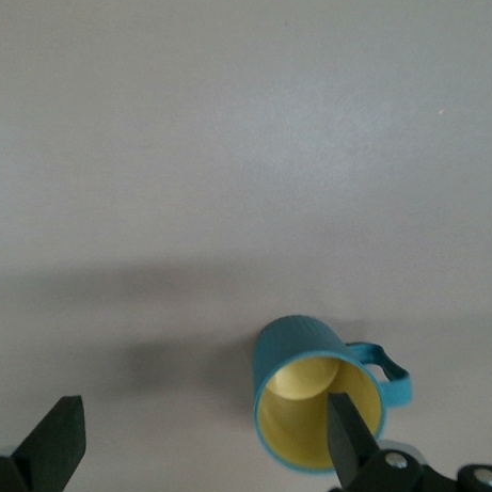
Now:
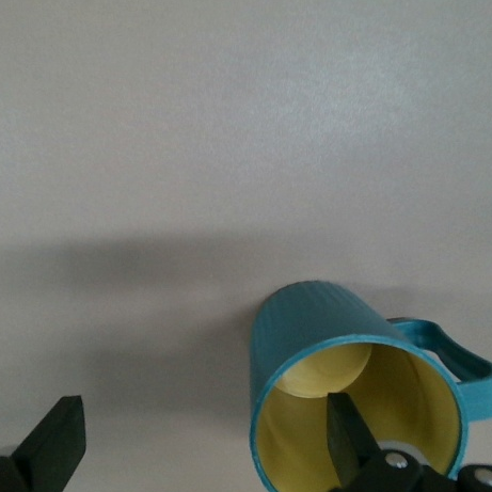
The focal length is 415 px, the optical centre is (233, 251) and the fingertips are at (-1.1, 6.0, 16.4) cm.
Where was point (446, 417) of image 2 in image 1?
[374, 411]
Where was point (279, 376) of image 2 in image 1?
[271, 376]
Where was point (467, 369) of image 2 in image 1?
[393, 374]
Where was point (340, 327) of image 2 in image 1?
[314, 344]
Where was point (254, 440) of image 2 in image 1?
[258, 424]
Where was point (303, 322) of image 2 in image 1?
[287, 342]
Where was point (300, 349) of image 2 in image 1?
[284, 358]
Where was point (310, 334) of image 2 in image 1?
[290, 349]
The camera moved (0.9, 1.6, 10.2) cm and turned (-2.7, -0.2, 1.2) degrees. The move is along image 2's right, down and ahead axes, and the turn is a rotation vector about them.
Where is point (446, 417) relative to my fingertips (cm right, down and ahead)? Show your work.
Match in image 1: (374, 411)
Lens distortion: small
With the camera's turn undone = (374, 411) rotated by (2.7, 0.2, -1.2) degrees = (376, 386)
Shift in x = 376 - 446 = -70 px
Pixels from centre = 376 - 233 = 143 px
Depth = (focal length × move right - pixels from centre × move ahead) / shift = (415 × 0.9 - 143 × 10.2) / (-70) = (373.5 - 1458.6) / (-70) = -1085.1 / (-70) = 15.5 cm
Right of the camera = (x - centre x) × depth / focal length = (446 - 233) × 15.5 / 415 = 8.0 cm
Down from the camera = (y - centre y) × depth / focal length = (417 - 251) × 15.5 / 415 = 6.2 cm
From the fingertips = (right, down, depth) - fingertips = (8.0, 6.2, 15.5) - (-1.1, 6.0, 16.4) = (9.1, 0.2, -0.9) cm
Between the fingers? no
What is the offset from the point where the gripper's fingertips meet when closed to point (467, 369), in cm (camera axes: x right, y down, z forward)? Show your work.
Match in image 1: (393, 374)
Lens distortion: small
With the camera's turn undone = (393, 374) rotated by (2.7, 0.2, -1.2) degrees = (395, 350)
Shift in x = 395 - 467 = -72 px
Pixels from centre = 395 - 233 = 162 px
Depth = (focal length × move right - pixels from centre × move ahead) / shift = (415 × 0.9 - 162 × 10.2) / (-72) = (373.5 - 1652.4) / (-72) = -1278.9 / (-72) = 17.8 cm
Right of the camera ≈ 10.2 cm
Down from the camera ≈ 5.1 cm
From the fingertips = (right, down, depth) - fingertips = (10.2, 5.1, 17.8) - (-1.1, 6.0, 16.4) = (11.3, -0.9, 1.4) cm
Between the fingers? no
